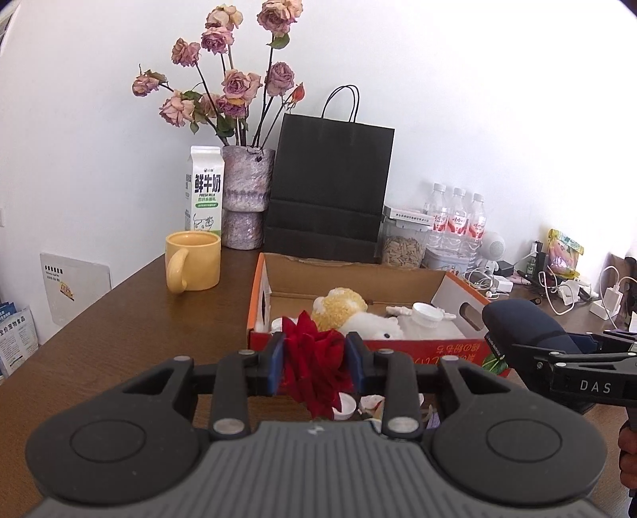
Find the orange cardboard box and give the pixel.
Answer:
[457, 351]

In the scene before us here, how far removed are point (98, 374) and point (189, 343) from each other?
0.120 metres

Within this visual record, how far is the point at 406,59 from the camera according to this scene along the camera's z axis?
24.79 inches

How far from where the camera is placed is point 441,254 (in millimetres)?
676

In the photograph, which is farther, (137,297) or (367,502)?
(137,297)

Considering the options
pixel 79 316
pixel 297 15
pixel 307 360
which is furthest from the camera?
pixel 297 15

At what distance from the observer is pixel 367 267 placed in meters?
0.478

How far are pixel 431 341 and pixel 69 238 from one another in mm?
1145

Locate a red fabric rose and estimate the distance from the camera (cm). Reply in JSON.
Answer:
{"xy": [314, 358], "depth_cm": 13.6}

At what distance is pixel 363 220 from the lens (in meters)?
0.657

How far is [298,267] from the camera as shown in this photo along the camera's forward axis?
1.523 ft

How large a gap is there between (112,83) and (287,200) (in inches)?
28.29

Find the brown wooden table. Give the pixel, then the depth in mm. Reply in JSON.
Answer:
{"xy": [139, 318], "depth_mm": 347}

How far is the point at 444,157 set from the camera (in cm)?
71.3

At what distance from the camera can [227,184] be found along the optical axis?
2.056ft

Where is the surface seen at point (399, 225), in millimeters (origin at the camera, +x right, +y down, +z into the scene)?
(183, -90, 639)

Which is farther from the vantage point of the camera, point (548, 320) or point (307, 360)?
point (548, 320)

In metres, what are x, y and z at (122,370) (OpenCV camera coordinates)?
(-0.204, 0.109, 0.250)

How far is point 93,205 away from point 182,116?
1.779 ft

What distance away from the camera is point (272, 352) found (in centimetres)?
11.2
